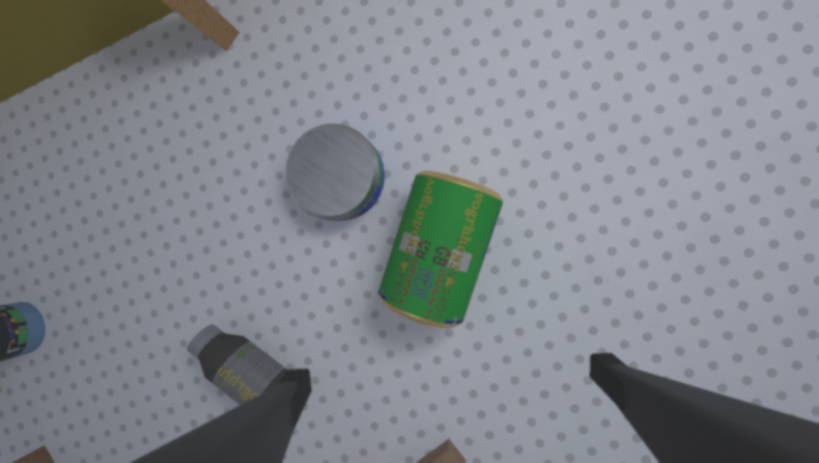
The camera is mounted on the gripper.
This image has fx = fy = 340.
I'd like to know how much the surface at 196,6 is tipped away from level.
90°
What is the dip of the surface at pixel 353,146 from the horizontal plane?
0°
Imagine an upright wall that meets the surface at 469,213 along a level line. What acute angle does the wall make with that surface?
68°
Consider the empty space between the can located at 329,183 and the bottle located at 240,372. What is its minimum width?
13.5 cm
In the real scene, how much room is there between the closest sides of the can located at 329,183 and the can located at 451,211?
3.1 cm
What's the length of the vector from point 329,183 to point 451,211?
11.4 cm
